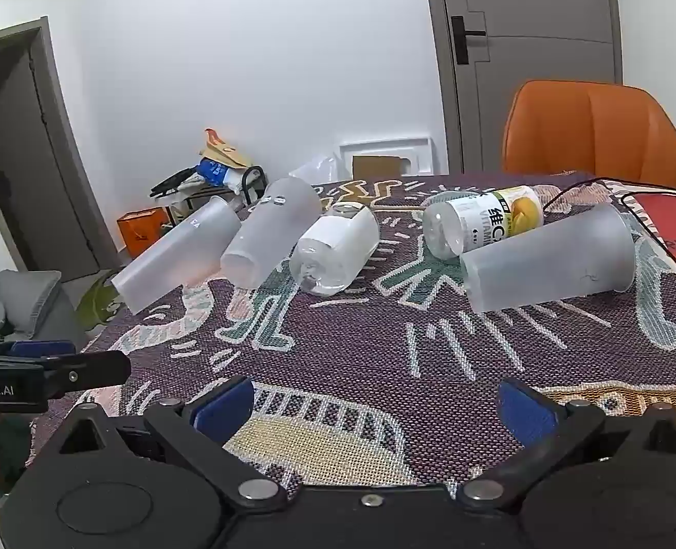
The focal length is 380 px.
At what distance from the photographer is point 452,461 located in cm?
21.4

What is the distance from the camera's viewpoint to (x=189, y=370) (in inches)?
13.52

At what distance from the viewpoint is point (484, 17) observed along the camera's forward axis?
4.353 feet

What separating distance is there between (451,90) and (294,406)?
168.6 centimetres

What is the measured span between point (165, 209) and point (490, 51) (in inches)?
82.17

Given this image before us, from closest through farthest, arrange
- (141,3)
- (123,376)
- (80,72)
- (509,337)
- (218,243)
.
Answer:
(123,376), (509,337), (218,243), (141,3), (80,72)

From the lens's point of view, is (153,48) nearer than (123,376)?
No

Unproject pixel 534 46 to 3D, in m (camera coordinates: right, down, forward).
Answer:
(0.845, -1.035, 1.326)

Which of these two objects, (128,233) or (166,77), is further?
(128,233)

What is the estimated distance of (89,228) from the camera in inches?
95.93

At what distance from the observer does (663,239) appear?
14.53 inches

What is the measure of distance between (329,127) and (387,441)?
183.7 centimetres

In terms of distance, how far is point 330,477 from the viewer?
224mm

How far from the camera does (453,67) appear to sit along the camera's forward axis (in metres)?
1.505

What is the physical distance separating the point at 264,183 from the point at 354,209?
1.776m

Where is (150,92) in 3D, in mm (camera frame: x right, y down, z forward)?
(-1171, -1116, 1965)

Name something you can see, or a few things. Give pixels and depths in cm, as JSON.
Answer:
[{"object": "orange chair", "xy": [598, 128], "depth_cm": 70.3}, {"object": "white label", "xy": [339, 249], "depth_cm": 37.3}, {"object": "yellow-labelled bottle", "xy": [485, 223], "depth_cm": 37.8}]

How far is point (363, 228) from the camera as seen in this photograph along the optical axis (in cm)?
40.7
